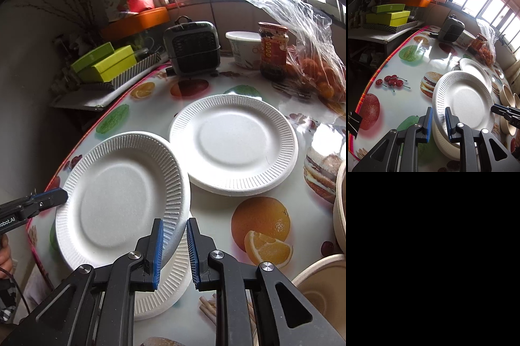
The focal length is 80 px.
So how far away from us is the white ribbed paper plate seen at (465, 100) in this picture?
16.8cm.

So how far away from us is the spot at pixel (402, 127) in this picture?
13.2cm.

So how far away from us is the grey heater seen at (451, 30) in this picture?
30.2cm.

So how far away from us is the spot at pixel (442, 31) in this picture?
30.9cm.

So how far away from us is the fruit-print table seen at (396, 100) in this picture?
15.5cm.

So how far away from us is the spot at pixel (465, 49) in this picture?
42.0cm.

